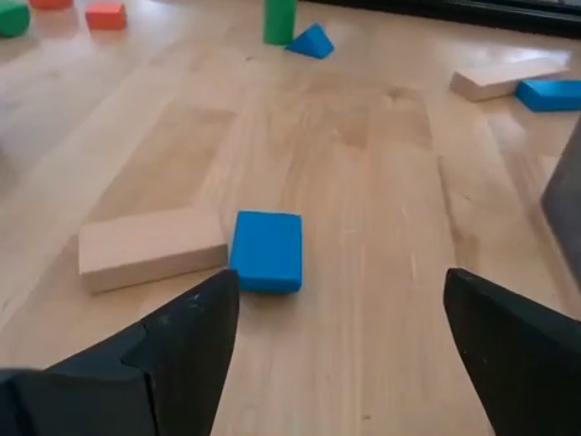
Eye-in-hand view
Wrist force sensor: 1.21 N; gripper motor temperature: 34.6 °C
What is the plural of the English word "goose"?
The plural of "goose" is "geese".
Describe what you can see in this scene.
Two black gripper fingers reach over a light wooden tabletop with coloured and plain wooden pieces scattered on it. A blue piece and a plain wooden one sit close together near the gripper, while red, green, blue and plain pieces lie further back. Part of a grey object shows at the right edge.
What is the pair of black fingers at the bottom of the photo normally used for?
Gripping and picking up objects
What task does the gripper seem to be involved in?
Picking up or moving toy blocks
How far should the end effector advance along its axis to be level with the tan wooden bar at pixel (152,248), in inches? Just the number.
2.3
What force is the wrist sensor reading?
1.21 N
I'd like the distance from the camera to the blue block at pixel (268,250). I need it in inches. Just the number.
6.5
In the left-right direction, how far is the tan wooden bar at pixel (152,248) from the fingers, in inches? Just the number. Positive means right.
-2.9
